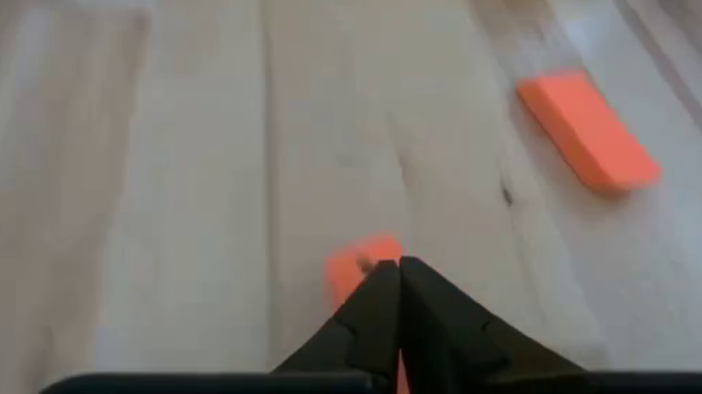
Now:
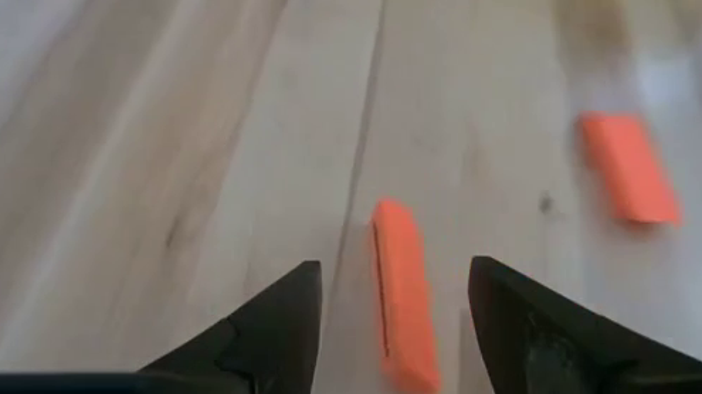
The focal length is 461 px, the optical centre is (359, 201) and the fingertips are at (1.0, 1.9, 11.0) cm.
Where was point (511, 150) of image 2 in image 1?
[449, 141]
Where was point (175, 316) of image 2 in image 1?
out of view
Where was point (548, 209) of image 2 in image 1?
[511, 198]
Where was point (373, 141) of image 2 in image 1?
[284, 170]
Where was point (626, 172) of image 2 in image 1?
[586, 135]
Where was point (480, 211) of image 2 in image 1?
[432, 223]
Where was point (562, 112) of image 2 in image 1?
[493, 85]
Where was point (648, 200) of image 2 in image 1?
[619, 162]
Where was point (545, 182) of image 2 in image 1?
[498, 167]
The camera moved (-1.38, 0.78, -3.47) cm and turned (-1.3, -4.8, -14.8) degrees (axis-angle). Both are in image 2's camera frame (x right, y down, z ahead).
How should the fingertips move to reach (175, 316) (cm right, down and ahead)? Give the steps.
Match in image 1: out of view, so can't triangulate
Depth ≈ 13.8 cm
Right of the camera = (x - centre x) · depth / focal length = (175 - 359) · 13.8 / 461 = -5.5 cm
Down from the camera = (y - centre y) · depth / focal length = (316 - 201) · 13.8 / 461 = 3.4 cm
From the fingertips = (right, down, depth) - fingertips = (-5.5, 3.4, 13.8) - (1.0, 1.9, 11.0) = (-6.5, 1.5, 2.8) cm
Between the fingers? no
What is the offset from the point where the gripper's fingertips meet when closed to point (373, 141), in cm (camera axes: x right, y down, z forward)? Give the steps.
Match in image 1: (284, 170)
Lens distortion: small
With the camera's turn undone = (284, 170) rotated by (1.3, 4.8, 14.8) degrees = (334, 147)
Shift in x = 334 - 373 = -39 px
Pixels from centre = 334 - 359 = -25 px
Depth = (focal length · move right - pixels from centre · move ahead) / shift = (461 · (-1.38) - (-25) · (-3.47)) / (-39) = (-636.18 - 86.75) / (-39) = -722.93 / (-39) = 18.5 cm
Right of the camera = (x - centre x) · depth / focal length = (373 - 359) · 18.5 / 461 = 0.6 cm
Down from the camera = (y - centre y) · depth / focal length = (141 - 201) · 18.5 / 461 = -2.4 cm
From the fingertips = (right, down, depth) - fingertips = (0.6, -2.4, 18.5) - (1.0, 1.9, 11.0) = (-0.4, -4.3, 7.5) cm
Between the fingers? no
